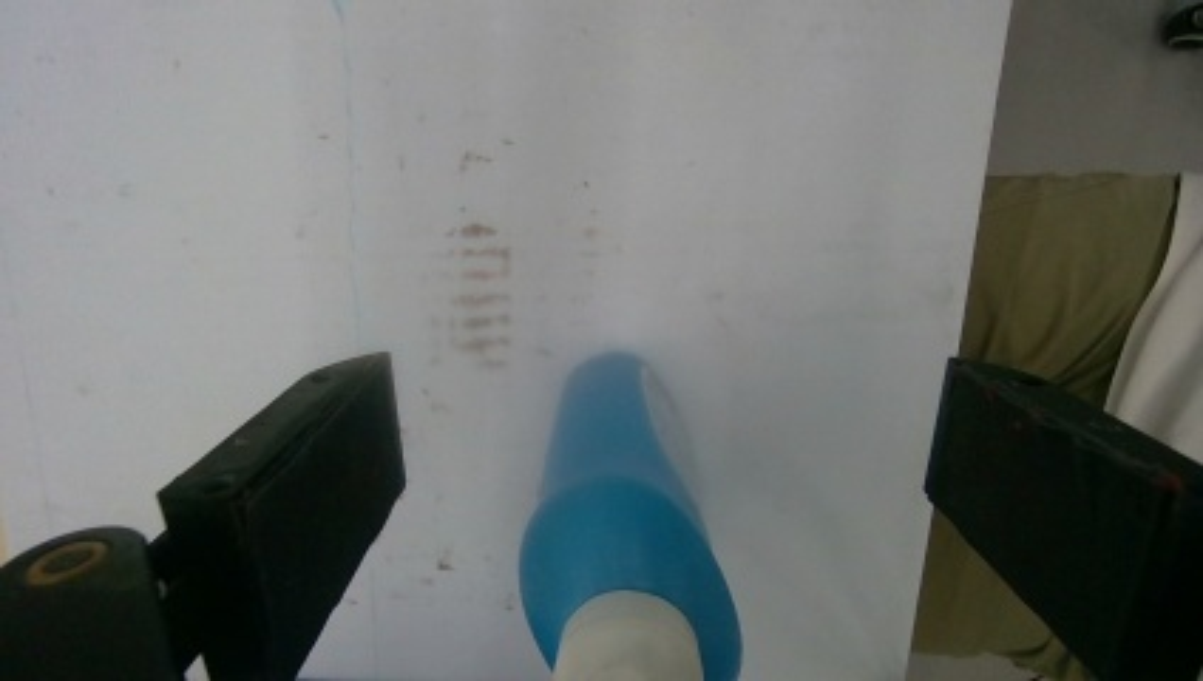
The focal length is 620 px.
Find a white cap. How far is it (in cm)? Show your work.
Position in the image: (628, 642)
Endpoints: (563, 635), (693, 635)
Size in the image = 693 - 563 = 130 px
True size ≈ 2.8 cm
Depth = focal length · true size / size in the image = 620 · 2.8 / 130 = 13.4 cm
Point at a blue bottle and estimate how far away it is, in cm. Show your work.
Position in the image: (617, 532)
Endpoints: (519, 564), (695, 508)
Size in the image = √((695 - 519)² + (564 - 508)²) = 185 px
True size ≈ 4.8 cm
Depth = focal length · true size / size in the image = 620 · 4.8 / 185 = 16.1 cm
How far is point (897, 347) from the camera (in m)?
0.30
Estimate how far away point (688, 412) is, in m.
0.31
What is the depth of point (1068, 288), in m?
0.40
